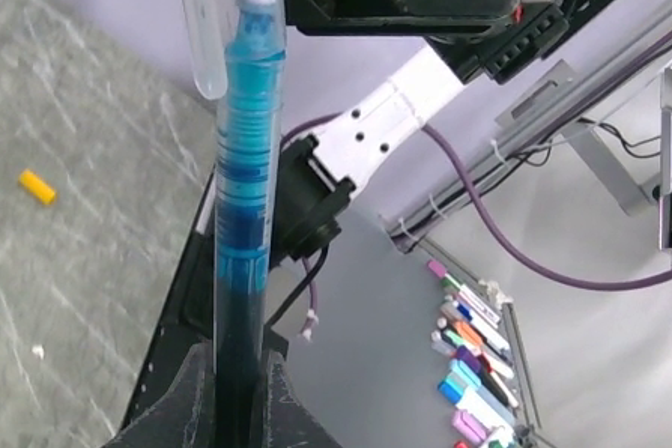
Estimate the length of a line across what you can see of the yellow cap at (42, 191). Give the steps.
True span ≈ 3.4 cm
Edges: (21, 173), (54, 202)
Span in pixels = √((54 − 21)² + (202 − 173)²) = 44 px
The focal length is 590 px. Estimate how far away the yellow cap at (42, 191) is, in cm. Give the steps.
Depth = focal length × true span ÷ span in pixels = 590 × 3.4 ÷ 44 = 45.6 cm
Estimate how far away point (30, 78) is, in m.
0.553
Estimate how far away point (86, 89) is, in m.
0.598
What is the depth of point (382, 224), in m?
0.852
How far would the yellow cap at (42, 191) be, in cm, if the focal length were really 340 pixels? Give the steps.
Depth = focal length × true span ÷ span in pixels = 340 × 3.4 ÷ 44 = 26.3 cm
